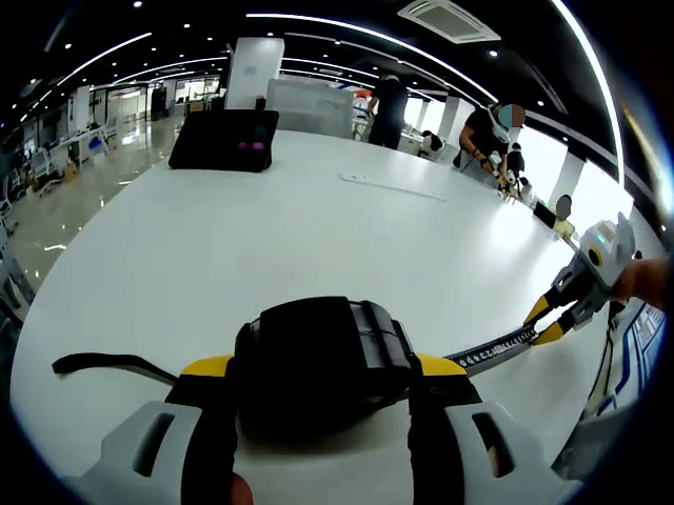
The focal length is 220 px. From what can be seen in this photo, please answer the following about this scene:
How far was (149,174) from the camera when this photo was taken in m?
0.339

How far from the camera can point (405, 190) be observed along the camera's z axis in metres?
0.500

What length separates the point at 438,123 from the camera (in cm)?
462.2

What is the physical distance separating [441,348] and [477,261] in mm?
216

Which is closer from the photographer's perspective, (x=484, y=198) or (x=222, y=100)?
(x=484, y=198)

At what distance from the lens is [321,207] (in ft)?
1.093

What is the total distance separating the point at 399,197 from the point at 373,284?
0.961ft

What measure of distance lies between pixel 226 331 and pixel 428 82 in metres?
6.766

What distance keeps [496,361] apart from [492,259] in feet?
0.797

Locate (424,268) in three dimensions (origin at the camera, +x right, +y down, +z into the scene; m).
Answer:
(0.119, 0.017, 0.265)

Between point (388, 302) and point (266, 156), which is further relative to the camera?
point (266, 156)

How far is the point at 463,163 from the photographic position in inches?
47.96

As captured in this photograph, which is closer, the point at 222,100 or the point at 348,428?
the point at 348,428

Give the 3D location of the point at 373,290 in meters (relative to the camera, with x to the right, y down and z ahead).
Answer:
(0.042, 0.035, 0.218)

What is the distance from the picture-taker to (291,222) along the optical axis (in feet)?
0.935

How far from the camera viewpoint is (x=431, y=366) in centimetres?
8.7

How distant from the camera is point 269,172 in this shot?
1.363ft

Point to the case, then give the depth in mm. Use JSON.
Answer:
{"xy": [321, 358], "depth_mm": 71}
